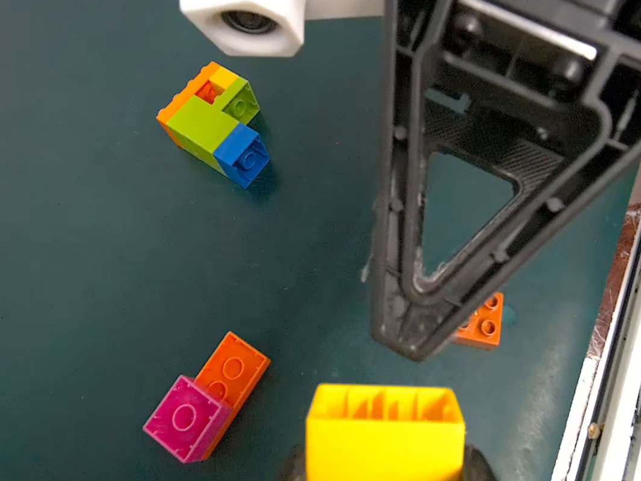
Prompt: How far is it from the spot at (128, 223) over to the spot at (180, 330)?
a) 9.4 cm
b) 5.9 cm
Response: a

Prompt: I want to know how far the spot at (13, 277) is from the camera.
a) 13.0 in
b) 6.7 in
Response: a

